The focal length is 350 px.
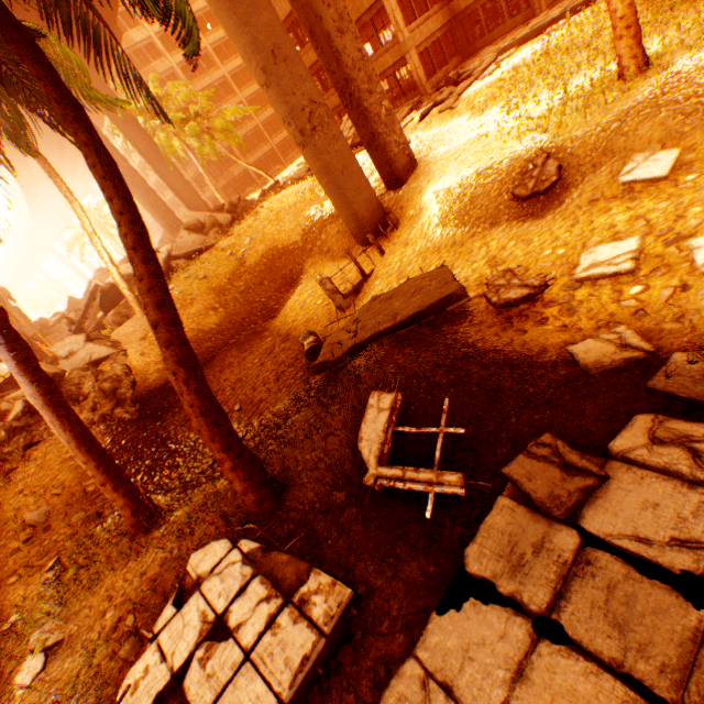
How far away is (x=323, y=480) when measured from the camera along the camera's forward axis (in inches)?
206

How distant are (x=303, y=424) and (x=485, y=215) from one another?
25.6 feet

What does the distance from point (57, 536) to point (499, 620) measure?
8.77m

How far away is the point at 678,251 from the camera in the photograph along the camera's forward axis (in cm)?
559

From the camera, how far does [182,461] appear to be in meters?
9.06

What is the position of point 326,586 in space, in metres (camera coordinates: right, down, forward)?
(-0.26, 2.37, 3.55)

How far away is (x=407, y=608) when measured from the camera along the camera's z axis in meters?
3.57

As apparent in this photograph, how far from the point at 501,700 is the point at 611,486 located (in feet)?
6.53

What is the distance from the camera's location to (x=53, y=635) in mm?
4898

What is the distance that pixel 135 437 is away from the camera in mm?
10695

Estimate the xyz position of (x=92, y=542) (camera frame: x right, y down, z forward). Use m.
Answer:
(-4.69, 3.46, 6.38)

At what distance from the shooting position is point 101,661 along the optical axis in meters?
4.25

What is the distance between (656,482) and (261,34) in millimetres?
14398

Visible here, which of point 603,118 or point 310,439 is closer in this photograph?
point 310,439

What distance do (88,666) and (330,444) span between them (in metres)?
3.93

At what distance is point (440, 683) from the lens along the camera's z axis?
9.53ft

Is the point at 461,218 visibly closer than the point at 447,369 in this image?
No

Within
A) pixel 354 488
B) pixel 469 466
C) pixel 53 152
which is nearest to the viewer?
pixel 469 466

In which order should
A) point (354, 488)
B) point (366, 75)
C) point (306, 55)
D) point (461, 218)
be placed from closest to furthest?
point (354, 488) < point (461, 218) < point (366, 75) < point (306, 55)

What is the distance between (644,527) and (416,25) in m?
28.0

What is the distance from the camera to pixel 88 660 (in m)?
4.35

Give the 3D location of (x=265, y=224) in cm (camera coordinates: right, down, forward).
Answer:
(-473, -696, 1930)

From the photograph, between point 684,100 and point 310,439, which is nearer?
point 310,439
